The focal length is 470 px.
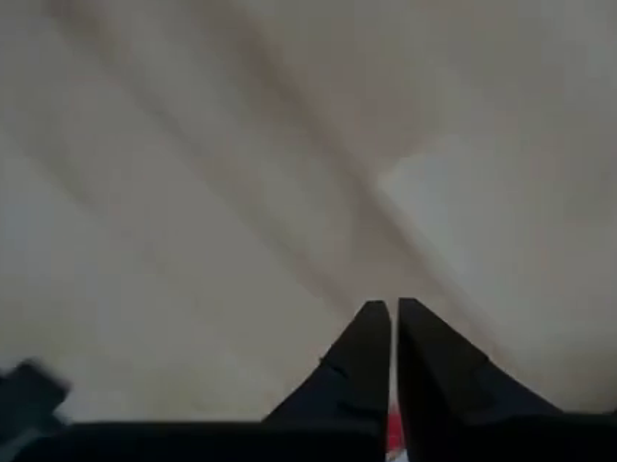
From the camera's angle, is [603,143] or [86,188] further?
[86,188]

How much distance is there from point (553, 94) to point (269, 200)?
10.2 centimetres

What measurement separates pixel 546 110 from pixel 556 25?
2.6 centimetres

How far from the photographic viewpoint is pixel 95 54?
0.518 ft

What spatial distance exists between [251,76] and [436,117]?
6.2 centimetres

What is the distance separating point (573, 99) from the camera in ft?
0.486

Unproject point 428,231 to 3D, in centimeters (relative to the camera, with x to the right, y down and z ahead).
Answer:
(4.5, 0.0, 17.4)

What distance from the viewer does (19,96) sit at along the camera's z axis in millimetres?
167

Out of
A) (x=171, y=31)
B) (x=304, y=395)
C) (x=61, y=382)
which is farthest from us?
(x=61, y=382)

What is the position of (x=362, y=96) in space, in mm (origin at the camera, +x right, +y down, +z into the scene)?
(18, -44, 155)

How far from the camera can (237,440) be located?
0.116 ft

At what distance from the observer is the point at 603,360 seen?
7.59 inches

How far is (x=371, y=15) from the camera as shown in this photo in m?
0.144

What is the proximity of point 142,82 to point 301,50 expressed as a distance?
5.4cm

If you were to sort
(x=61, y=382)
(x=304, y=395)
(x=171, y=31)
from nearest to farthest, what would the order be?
(x=304, y=395)
(x=171, y=31)
(x=61, y=382)

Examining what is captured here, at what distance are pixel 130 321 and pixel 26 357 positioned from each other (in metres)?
0.058

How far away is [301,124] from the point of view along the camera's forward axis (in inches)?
6.35

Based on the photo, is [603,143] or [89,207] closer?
[603,143]

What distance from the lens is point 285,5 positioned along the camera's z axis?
0.145 m

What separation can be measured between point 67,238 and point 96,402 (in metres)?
0.090

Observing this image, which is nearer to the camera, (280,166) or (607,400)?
(280,166)

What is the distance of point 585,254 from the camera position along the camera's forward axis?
0.563 ft

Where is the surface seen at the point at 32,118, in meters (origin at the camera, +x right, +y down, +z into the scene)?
(-0.096, -0.039, 0.170)
